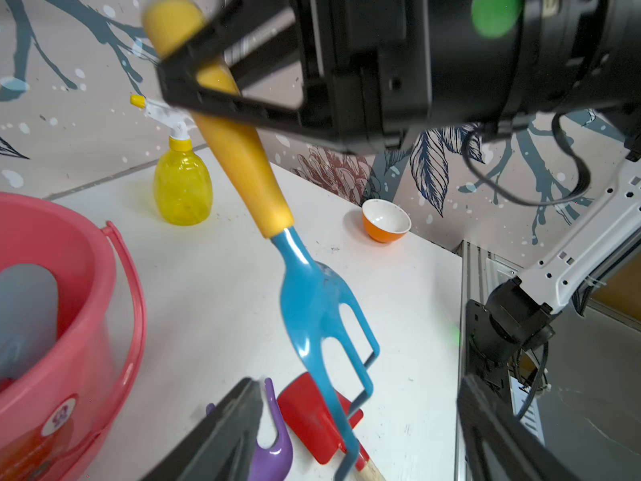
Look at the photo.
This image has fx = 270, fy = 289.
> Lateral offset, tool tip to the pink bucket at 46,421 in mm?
Should be 197 millimetres to the left.
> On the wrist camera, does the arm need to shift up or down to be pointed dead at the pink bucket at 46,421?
That's a move down.
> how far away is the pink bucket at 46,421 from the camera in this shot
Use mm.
It's 169 millimetres away.
